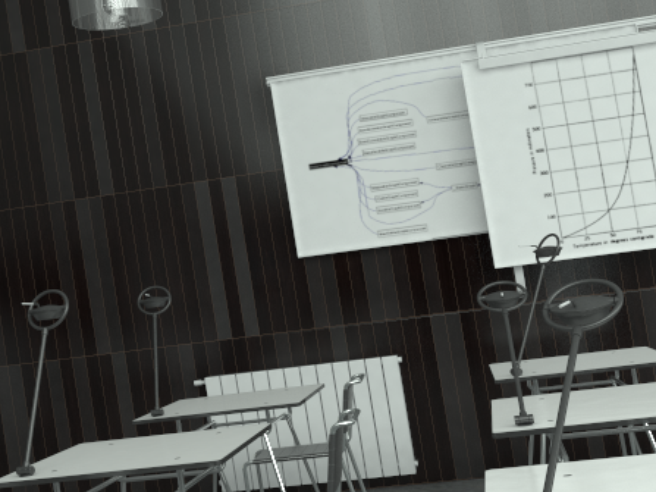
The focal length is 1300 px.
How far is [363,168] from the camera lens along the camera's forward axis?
22.9 feet

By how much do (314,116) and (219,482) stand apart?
2040 millimetres

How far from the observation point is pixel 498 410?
159 inches

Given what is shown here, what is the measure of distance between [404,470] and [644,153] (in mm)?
2032

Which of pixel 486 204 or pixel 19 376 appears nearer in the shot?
pixel 486 204

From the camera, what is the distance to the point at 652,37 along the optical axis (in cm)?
661

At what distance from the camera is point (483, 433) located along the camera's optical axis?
6.92m

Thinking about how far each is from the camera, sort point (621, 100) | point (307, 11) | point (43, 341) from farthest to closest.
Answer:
point (307, 11) → point (621, 100) → point (43, 341)

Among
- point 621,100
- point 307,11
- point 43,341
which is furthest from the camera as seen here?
point 307,11

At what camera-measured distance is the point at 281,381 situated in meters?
6.96

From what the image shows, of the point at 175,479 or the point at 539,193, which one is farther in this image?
the point at 175,479

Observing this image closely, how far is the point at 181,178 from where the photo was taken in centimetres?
713

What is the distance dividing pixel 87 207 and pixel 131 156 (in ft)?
1.25

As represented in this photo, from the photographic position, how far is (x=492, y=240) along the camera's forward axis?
22.0ft

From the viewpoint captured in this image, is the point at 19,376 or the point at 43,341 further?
the point at 19,376

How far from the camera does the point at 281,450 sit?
18.9ft

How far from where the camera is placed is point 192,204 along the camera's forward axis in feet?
23.3

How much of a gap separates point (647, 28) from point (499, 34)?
748 mm

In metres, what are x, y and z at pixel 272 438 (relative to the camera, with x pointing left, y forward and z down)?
(0.30, 6.97, 1.03)

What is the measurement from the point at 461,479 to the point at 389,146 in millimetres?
1798

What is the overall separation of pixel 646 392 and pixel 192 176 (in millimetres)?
3606

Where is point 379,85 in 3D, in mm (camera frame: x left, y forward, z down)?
(-270, 6982, -853)

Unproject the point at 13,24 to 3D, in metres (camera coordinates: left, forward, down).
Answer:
(1.79, 7.28, -1.26)
